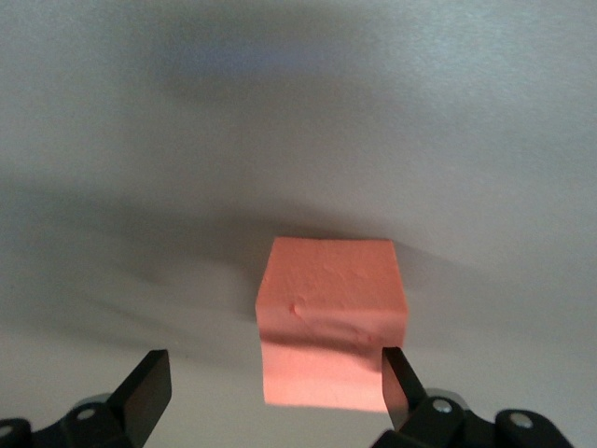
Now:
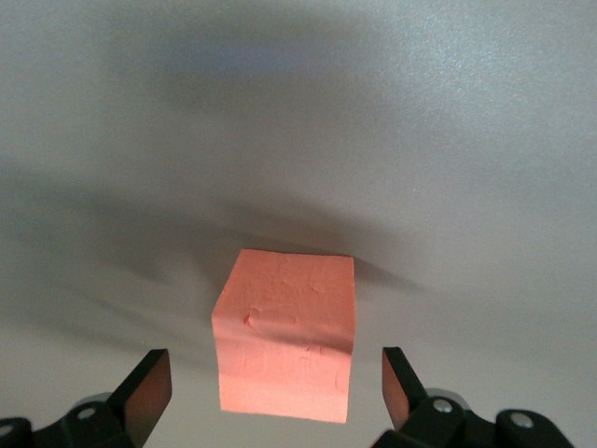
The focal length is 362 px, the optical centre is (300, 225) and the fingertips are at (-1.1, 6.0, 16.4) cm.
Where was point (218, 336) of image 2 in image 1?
[263, 327]
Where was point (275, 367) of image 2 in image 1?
[322, 356]
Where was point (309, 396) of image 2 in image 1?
[358, 384]
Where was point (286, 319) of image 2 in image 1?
[334, 306]
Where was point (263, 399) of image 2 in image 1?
[309, 390]
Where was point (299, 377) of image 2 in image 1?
[348, 365]
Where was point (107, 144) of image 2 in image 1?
[130, 143]
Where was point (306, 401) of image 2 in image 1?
[355, 390]
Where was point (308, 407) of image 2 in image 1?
[357, 396]
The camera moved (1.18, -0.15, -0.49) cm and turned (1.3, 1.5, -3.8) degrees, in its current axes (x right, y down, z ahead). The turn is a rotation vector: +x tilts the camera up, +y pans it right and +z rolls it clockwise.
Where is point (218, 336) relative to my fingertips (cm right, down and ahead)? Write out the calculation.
In image 1: (263, 327)
Lens distortion: small
Corrected for the turn = (263, 327) rotated by (-1.3, -1.5, 3.8) degrees = (246, 333)
Parallax in x = 246 - 218 = 28 px
Pixels from centre = 246 - 300 = -54 px
Depth = (focal length * move right - pixels from centre * move ahead) / parallax = (362 * 1.18 - (-54) * (-0.49)) / 28 = (427.16 - 26.46) / 28 = 400.7 / 28 = 14.3 cm
Right of the camera = (x - centre x) * depth / focal length = (218 - 300) * 14.3 / 362 = -3.2 cm
Down from the camera = (y - centre y) * depth / focal length = (336 - 225) * 14.3 / 362 = 4.4 cm
From the fingertips = (right, down, depth) - fingertips = (-3.2, 4.4, 14.3) - (-1.1, 6.0, 16.4) = (-2.1, -1.6, -2.1) cm
Between the fingers? no
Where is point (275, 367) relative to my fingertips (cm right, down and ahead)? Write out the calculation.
In image 1: (322, 356)
Lens distortion: small
Corrected for the turn = (322, 356) rotated by (-1.3, -1.5, 3.8) degrees = (304, 366)
Parallax in x = 304 - 275 = 29 px
Pixels from centre = 304 - 300 = 4 px
Depth = (focal length * move right - pixels from centre * move ahead) / parallax = (362 * 1.18 - 4 * (-0.49)) / 29 = (427.16 - (-1.96)) / 29 = 429.12 / 29 = 14.8 cm
Right of the camera = (x - centre x) * depth / focal length = (275 - 300) * 14.8 / 362 = -1.0 cm
Down from the camera = (y - centre y) * depth / focal length = (367 - 225) * 14.8 / 362 = 5.8 cm
From the fingertips = (right, down, depth) - fingertips = (-1.0, 5.8, 14.8) - (-1.1, 6.0, 16.4) = (0.1, -0.2, -1.6) cm
Between the fingers? yes
